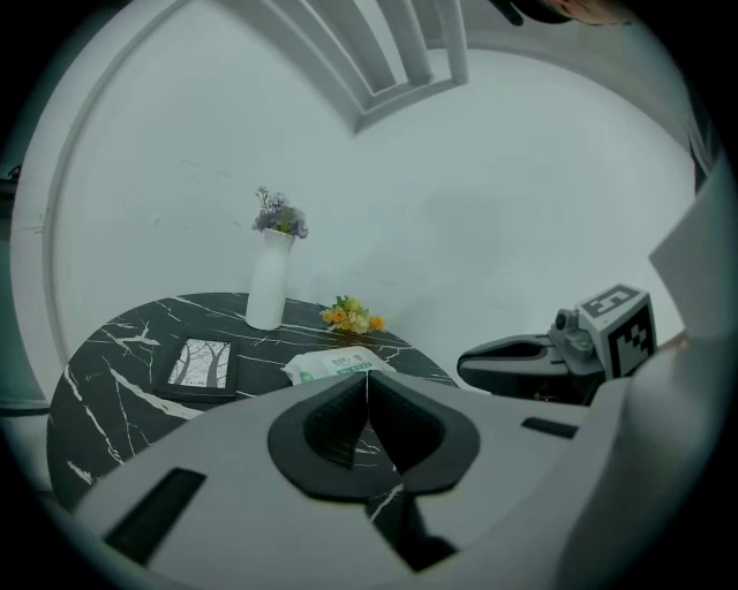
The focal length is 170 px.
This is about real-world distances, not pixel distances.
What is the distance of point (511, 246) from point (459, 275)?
7.94 inches

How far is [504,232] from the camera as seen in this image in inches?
18.46

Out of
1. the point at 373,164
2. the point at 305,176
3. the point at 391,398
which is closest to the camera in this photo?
the point at 391,398

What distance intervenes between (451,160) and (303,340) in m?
0.804

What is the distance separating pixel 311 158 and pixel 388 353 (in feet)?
2.651

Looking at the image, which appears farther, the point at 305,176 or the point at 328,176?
the point at 328,176

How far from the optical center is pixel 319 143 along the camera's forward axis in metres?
0.610

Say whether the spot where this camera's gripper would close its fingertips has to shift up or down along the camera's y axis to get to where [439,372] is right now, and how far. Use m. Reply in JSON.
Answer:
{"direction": "down", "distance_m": 0.177}

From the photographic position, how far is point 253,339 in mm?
332

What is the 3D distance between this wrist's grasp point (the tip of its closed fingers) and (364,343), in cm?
39.9

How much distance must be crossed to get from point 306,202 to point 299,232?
39.5cm

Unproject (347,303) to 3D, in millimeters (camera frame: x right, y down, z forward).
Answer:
(-63, 43, 567)

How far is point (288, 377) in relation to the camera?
268 mm

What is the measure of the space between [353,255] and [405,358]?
468 mm

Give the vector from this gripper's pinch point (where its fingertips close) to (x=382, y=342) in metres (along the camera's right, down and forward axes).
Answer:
(0.041, 0.114, 0.430)

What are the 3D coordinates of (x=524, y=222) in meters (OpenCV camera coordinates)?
(0.516, -0.223, 0.434)

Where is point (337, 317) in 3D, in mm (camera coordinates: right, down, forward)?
(-90, 82, 521)

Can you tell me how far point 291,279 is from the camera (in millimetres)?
757

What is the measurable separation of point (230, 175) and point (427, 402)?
2.217 feet

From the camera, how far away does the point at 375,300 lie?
686 mm

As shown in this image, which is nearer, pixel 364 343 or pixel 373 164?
pixel 364 343

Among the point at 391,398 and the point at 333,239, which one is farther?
the point at 333,239

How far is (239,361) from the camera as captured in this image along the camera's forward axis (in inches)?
9.99

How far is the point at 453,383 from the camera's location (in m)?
0.401

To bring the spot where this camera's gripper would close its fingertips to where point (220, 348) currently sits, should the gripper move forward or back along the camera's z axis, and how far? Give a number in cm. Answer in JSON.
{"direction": "forward", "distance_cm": 13.8}

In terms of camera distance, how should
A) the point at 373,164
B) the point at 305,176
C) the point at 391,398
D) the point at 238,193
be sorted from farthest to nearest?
1. the point at 373,164
2. the point at 305,176
3. the point at 238,193
4. the point at 391,398

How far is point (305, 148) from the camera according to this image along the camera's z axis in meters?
0.563
